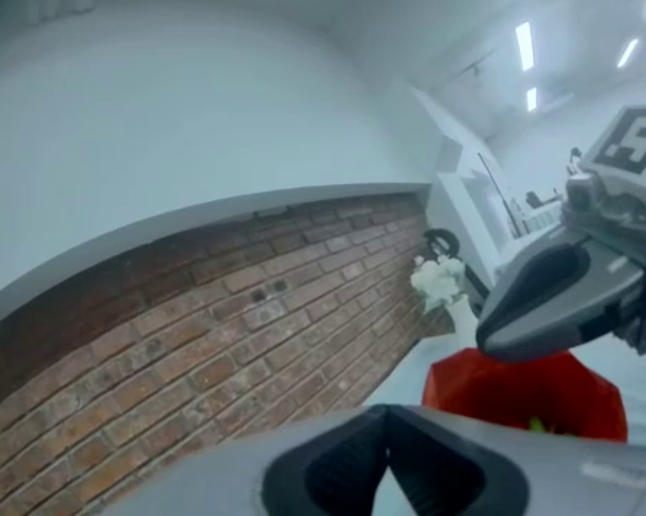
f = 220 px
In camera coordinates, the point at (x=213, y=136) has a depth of 58 cm.
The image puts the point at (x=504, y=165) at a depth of 402 cm.
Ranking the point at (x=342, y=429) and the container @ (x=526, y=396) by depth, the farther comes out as the container @ (x=526, y=396).
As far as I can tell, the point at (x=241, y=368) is 51 cm from the camera.
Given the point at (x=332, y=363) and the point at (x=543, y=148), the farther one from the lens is the point at (x=543, y=148).
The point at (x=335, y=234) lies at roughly 84 cm from the camera.
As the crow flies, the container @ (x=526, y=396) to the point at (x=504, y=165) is 608 cm.
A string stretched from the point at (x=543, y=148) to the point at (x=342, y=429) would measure 639 cm.
